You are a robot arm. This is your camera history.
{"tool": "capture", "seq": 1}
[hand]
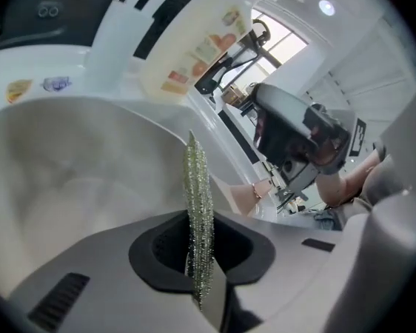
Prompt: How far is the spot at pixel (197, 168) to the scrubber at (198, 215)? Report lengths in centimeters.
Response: 3.7

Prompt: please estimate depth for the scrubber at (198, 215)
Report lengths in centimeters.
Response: 8.3

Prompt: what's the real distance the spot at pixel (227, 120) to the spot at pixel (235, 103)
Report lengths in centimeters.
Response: 337.5

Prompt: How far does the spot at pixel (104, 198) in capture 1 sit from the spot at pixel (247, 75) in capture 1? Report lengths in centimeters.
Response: 491.3

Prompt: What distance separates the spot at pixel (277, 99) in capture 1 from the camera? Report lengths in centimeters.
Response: 9.6

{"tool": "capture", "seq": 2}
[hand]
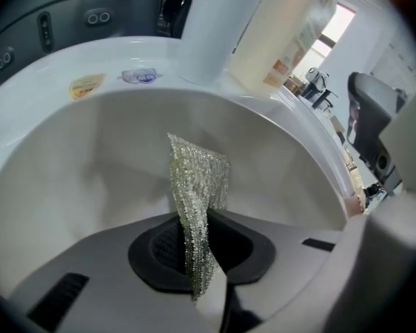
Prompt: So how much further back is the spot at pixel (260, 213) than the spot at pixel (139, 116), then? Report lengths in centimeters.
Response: 7.2

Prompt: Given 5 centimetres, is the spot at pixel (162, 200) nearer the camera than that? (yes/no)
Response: No

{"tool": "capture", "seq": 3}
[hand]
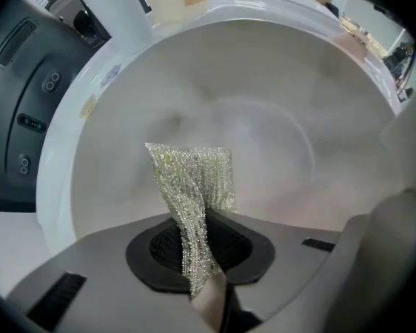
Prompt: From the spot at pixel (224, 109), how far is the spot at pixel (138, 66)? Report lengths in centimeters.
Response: 13.0

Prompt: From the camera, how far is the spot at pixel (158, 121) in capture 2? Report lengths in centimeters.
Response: 8.8

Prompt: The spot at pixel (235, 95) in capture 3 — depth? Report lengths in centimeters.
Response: 14.1

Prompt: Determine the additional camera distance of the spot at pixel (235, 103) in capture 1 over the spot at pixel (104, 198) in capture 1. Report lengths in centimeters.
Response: 323.0

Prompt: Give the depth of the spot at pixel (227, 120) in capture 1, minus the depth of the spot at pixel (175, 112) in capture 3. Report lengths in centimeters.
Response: 49.1

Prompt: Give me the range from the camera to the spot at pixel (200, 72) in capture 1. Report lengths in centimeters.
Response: 16.6

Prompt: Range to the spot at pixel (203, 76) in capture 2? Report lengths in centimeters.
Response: 9.5

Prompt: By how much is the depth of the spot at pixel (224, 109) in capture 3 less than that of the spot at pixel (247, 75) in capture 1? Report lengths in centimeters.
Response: 313.8

